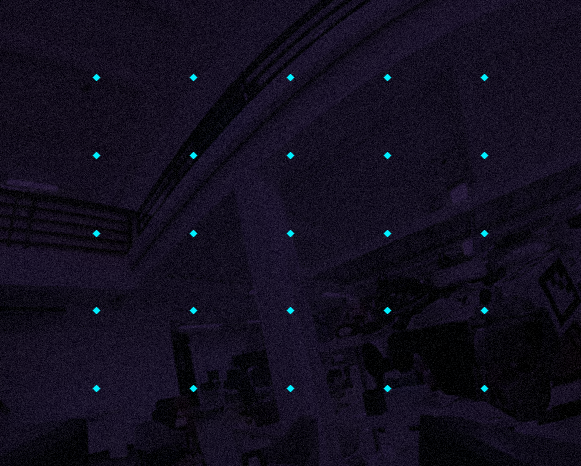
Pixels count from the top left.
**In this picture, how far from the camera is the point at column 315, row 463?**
0.82 meters

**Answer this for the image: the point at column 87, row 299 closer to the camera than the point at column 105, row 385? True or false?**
False

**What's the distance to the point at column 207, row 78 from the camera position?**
4.00 meters

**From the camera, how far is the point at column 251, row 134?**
1.88 meters

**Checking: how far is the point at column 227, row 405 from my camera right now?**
5.77 meters

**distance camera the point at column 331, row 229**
3.47 meters

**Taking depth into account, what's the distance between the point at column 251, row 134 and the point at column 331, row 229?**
1.91 meters

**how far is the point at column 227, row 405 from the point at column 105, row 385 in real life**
3.94 meters

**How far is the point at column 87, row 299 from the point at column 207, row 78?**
4.14 meters

